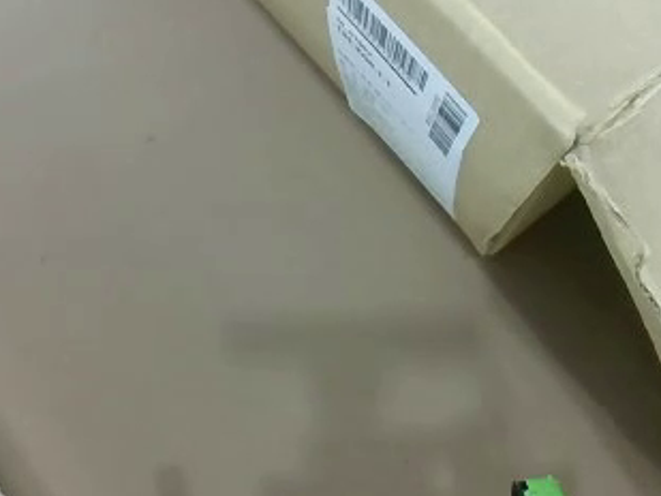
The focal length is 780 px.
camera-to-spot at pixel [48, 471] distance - 25.1 centimetres
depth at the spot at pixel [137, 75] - 27.3 centimetres
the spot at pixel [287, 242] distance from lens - 26.0 centimetres
